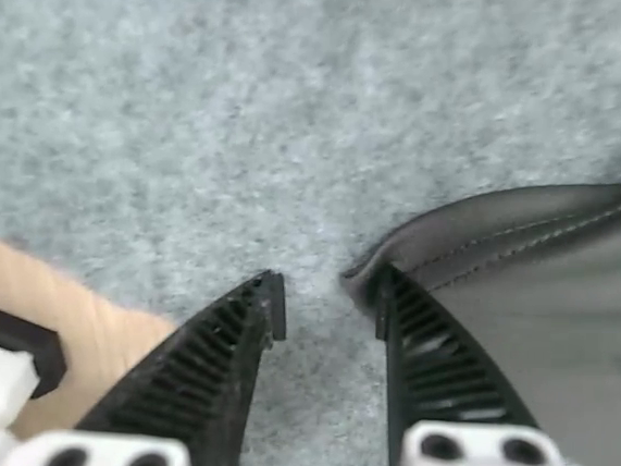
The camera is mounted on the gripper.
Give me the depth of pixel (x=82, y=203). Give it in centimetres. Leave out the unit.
11.2

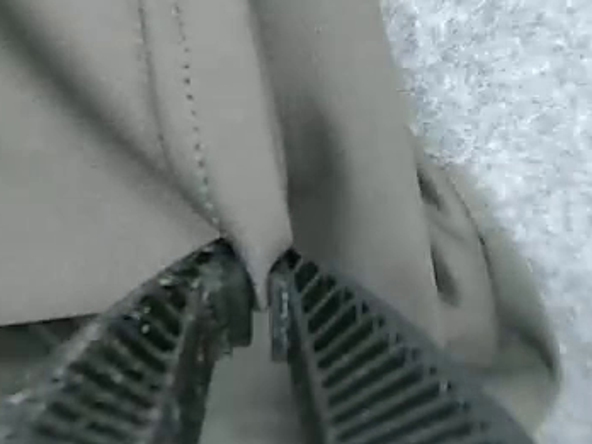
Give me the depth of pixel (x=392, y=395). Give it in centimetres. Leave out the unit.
9.7

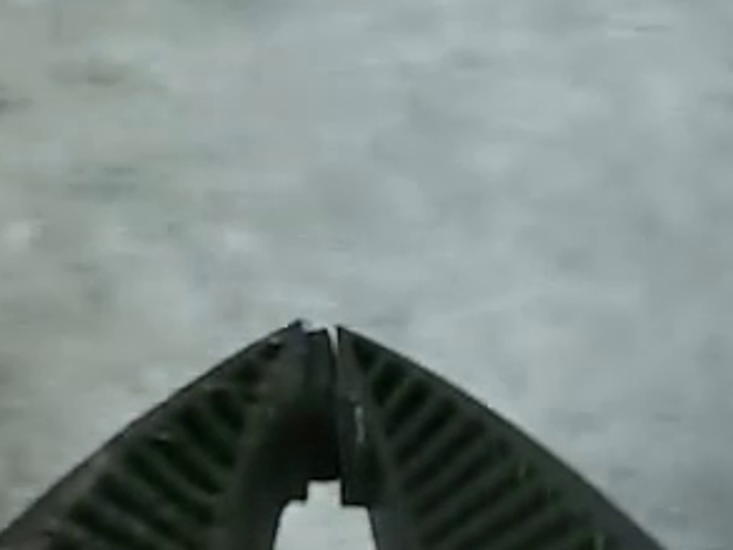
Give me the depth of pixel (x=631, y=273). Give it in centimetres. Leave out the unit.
24.4

